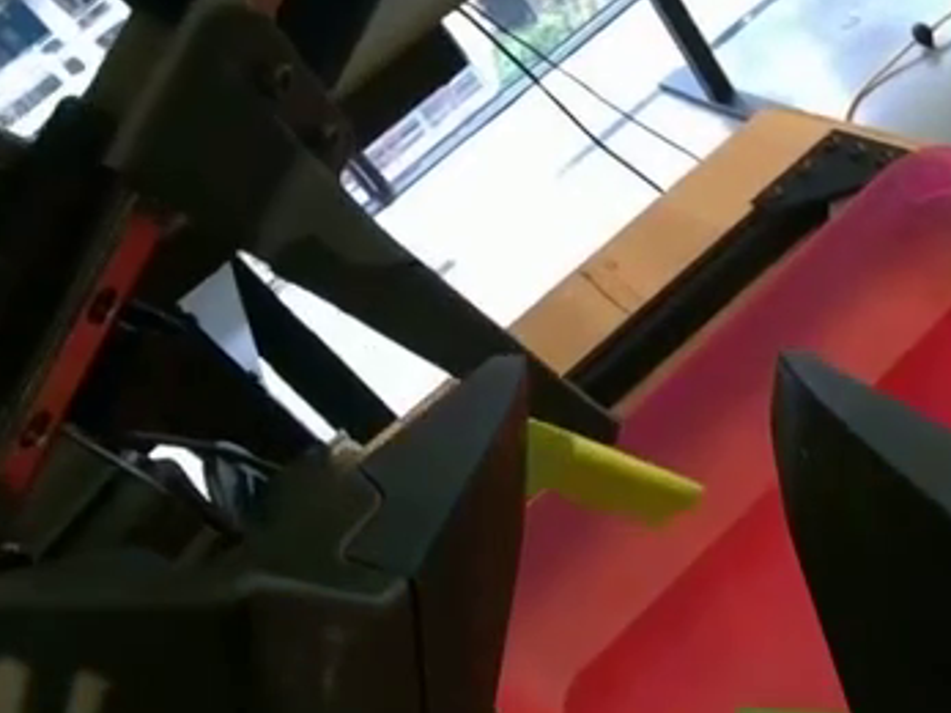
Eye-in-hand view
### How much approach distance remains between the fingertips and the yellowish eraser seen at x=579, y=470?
Around 1.7 centimetres to go.

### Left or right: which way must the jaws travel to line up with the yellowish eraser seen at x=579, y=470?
Easy: left.

